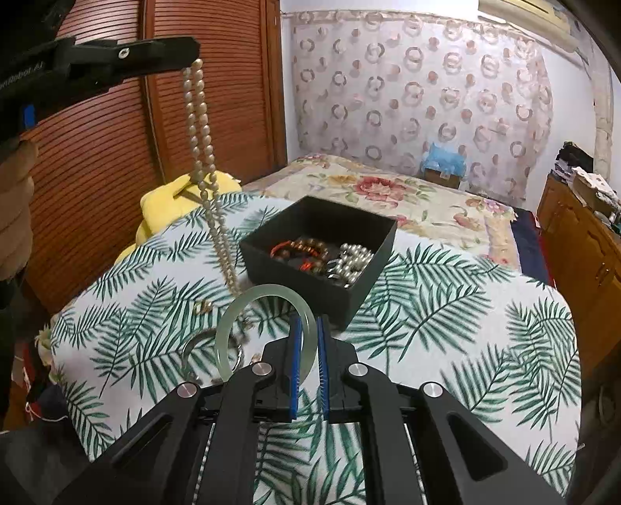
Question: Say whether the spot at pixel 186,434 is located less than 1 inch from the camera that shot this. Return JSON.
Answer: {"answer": false}

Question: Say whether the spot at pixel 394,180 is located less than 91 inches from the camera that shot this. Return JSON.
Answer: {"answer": true}

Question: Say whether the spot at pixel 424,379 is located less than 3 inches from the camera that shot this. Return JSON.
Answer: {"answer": false}

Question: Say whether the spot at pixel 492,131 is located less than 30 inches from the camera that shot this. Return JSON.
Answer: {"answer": false}

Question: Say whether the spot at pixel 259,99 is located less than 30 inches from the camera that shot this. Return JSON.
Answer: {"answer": false}

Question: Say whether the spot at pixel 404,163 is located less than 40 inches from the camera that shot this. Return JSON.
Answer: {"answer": false}

